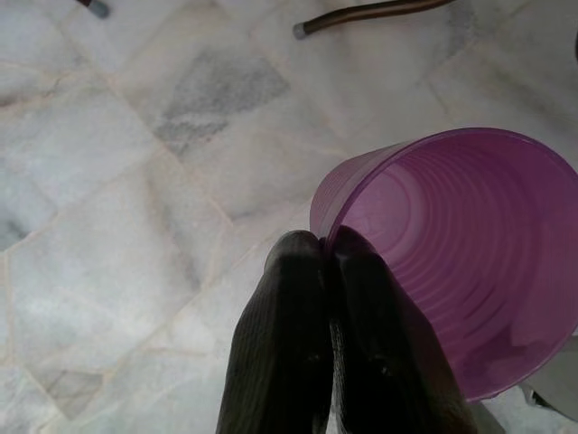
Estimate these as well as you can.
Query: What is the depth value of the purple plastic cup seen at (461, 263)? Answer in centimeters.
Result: Roughly 14.6 cm from the viewpoint.
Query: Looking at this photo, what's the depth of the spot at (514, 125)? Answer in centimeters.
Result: Estimated at 74.1 cm.
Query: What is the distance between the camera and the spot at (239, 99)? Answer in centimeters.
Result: That's 68.1 cm.
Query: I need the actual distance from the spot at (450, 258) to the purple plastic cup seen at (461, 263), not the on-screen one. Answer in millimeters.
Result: Best guess: 6 mm.
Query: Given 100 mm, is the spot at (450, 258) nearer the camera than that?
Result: no
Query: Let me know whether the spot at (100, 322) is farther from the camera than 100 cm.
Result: no
